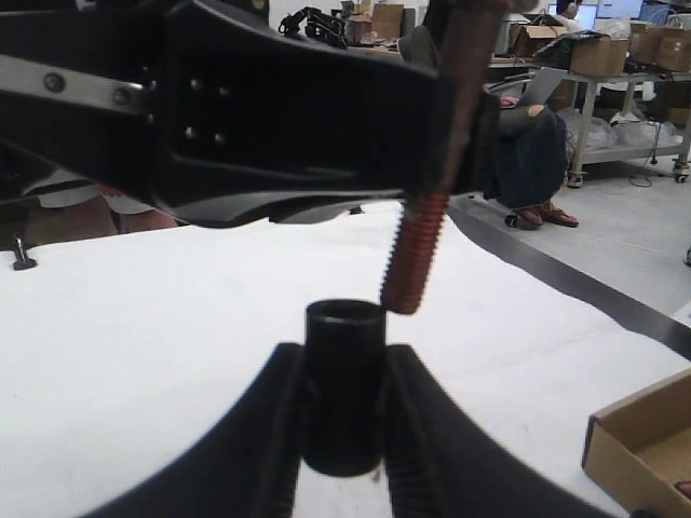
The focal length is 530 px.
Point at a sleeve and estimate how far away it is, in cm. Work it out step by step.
Location: (346, 325)
Edge pixels: (337, 476), (344, 299)
Size in the image = √((344 − 337)² + (476 − 299)²) = 177 px
Real size ≈ 3.5 cm
Depth = focal length × real size / size in the image = 530 × 3.5 / 177 = 10.5 cm
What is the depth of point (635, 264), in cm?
236.6
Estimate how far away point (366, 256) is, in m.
0.617
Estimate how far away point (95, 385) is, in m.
0.398
